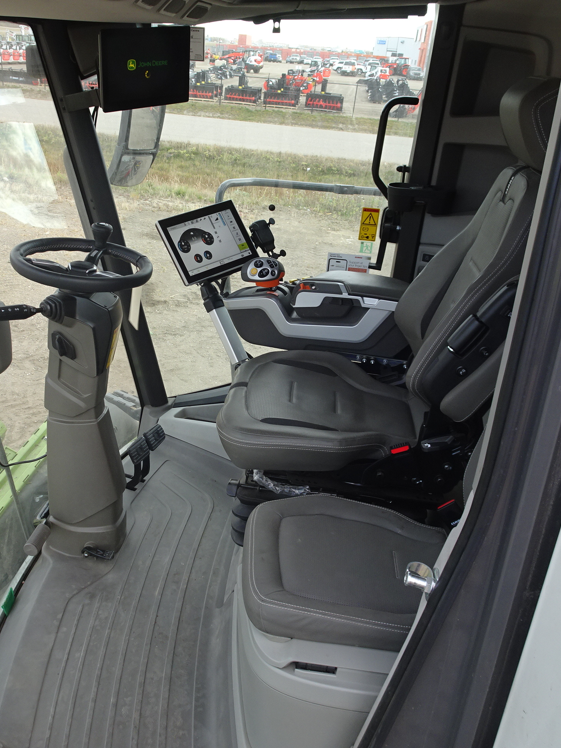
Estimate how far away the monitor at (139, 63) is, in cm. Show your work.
Edges: (99, 68), (189, 68)
Actual span ≈ 26.9 cm
Span in pixels = 189 − 99 = 90 px
Focal length ≈ 690 px
Depth = focal length × actual span / span in pixels = 690 × 26.9 / 90 = 206.2 cm
